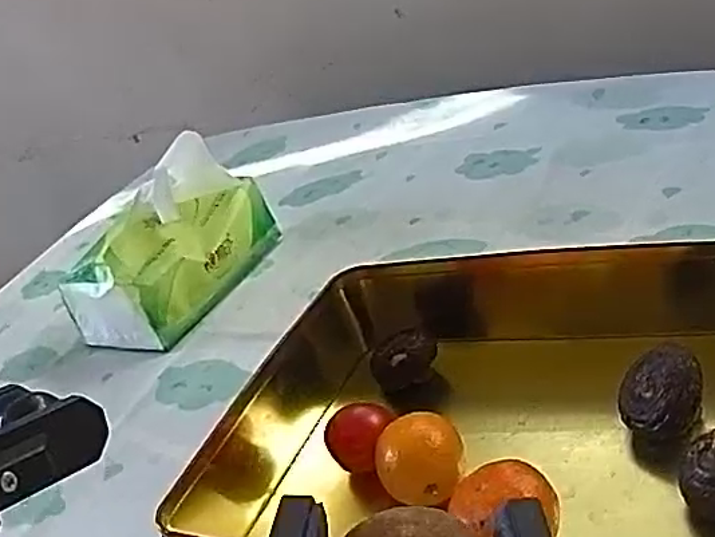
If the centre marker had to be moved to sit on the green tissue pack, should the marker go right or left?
Left
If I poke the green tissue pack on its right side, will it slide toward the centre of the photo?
No
